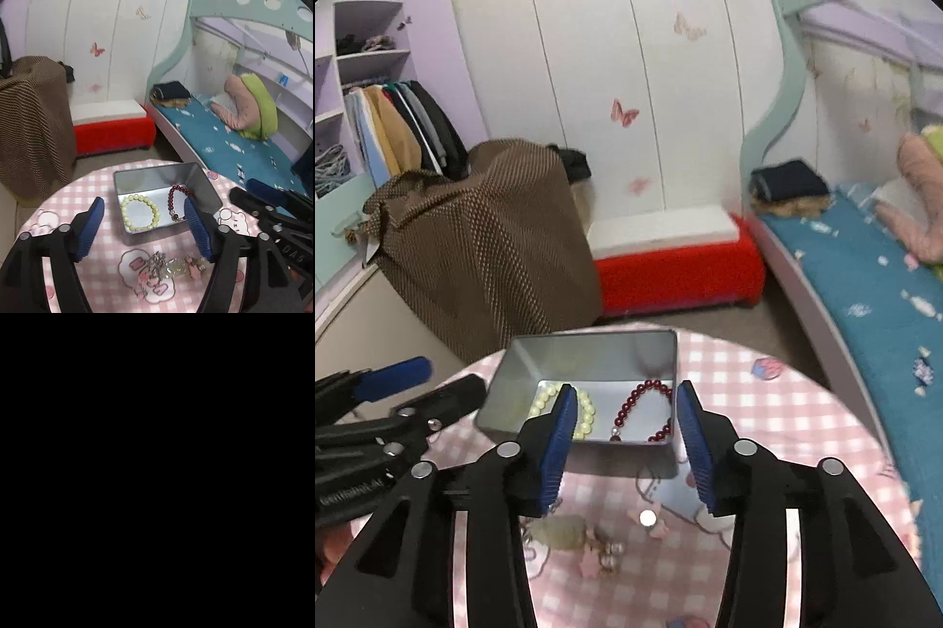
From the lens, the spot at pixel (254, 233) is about 9.2 in away.
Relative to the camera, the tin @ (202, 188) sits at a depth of 9.6 in.
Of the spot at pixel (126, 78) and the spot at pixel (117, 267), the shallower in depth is the spot at pixel (117, 267).
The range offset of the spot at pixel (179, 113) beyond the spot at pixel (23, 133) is 32.8 in.
